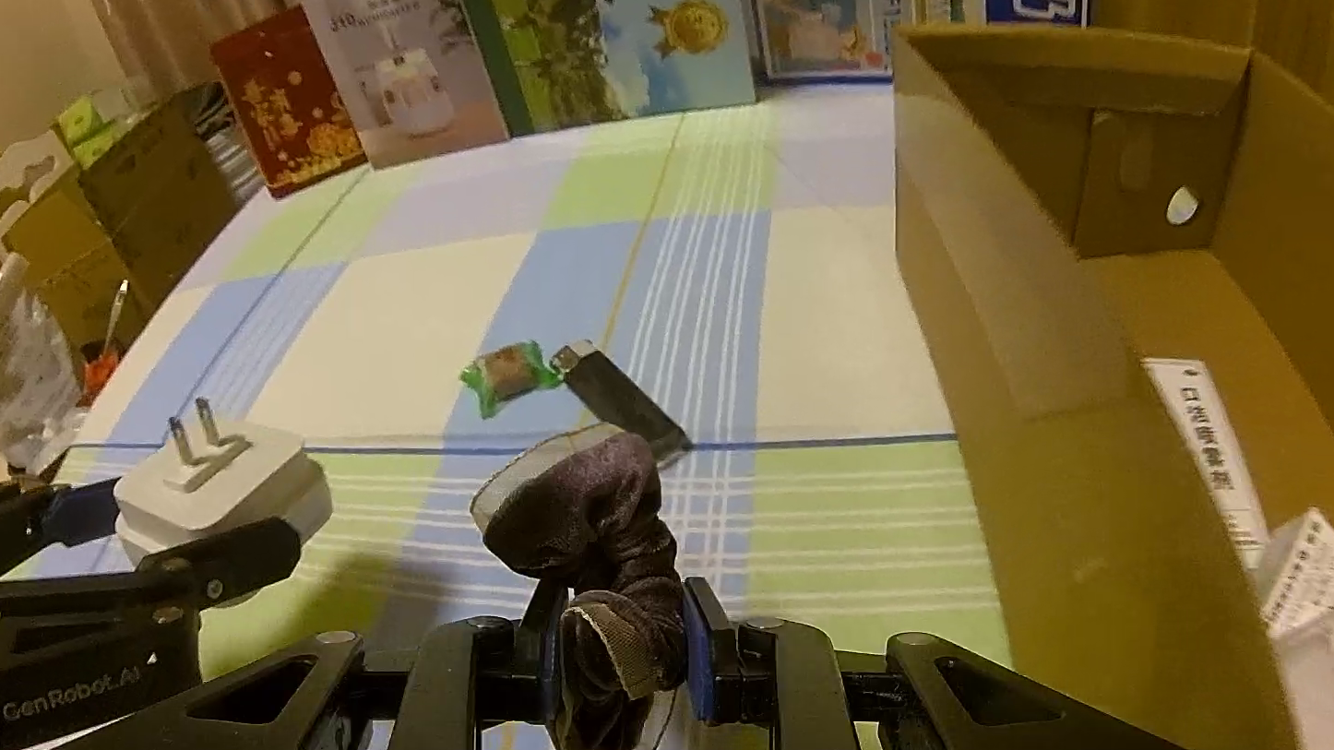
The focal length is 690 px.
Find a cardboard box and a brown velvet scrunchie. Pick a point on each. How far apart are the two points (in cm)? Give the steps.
Cardboard box: at (1046, 149), depth: about 26.7 cm
Brown velvet scrunchie: at (569, 512), depth: about 13.2 cm
Difference in the image plane: about 26.1 cm
Depth difference = 26.7 - 13.2 = 13.5 cm
Distance = sqrt(difference in the image plane^2 + depth difference^2) = sqrt(26.1^2 + 13.5^2) = 29.4 cm
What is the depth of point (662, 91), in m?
0.496
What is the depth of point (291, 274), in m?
0.478
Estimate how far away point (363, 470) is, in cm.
32.3
